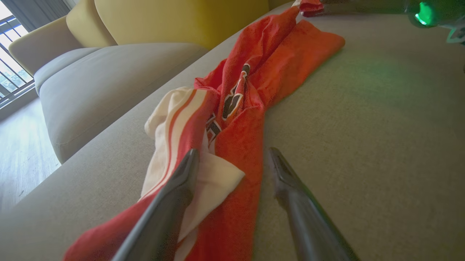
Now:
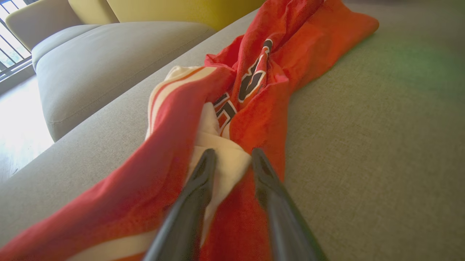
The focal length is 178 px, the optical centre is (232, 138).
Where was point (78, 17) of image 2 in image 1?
[77, 41]
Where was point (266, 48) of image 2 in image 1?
[244, 72]
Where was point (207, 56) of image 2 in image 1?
[196, 79]
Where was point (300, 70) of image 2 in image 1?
[273, 89]
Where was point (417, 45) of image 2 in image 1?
[380, 57]
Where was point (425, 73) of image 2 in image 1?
[384, 82]
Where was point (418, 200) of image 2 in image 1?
[370, 195]
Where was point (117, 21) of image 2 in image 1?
[116, 43]
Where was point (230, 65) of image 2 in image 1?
[215, 87]
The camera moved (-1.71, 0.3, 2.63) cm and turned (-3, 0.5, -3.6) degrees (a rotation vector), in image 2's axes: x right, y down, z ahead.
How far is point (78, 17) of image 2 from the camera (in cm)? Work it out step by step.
Match in image 1: (77, 41)
Lens distortion: too large to triangulate
Estimated depth ~ 176.2 cm
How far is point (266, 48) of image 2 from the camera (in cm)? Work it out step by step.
Match in image 1: (244, 72)
Lens distortion: small
With the camera's turn undone = (244, 72) rotated by (3, -0.5, 3.6) degrees = (247, 62)
Parallax in x = 247 - 266 = -19 px
Pixels from centre = 247 - 232 = 15 px
Depth = (focal length * move right - pixels from centre * move ahead) / parallax = (178 * (-1.71) - 15 * 2.63) / (-19) = (-304.38 - 39.45) / (-19) = -343.83 / (-19) = 18.1 cm
